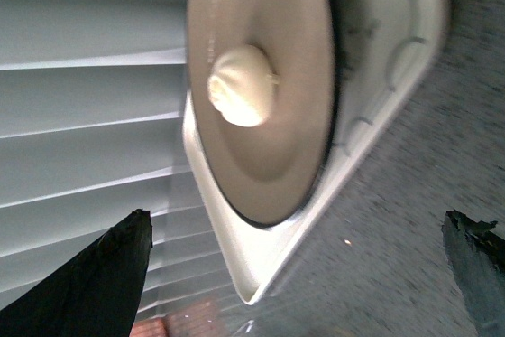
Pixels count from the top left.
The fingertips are 9.4cm off the counter.
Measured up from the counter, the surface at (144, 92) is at 2.8cm.
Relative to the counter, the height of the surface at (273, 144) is 1.9cm.
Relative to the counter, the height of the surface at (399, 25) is 0.0cm.
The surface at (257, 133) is 2.0cm above the counter.
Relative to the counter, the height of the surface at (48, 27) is 15.0cm.
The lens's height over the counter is 14.5cm.
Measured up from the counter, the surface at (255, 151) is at 2.4cm.
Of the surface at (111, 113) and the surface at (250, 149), the surface at (111, 113) is higher.
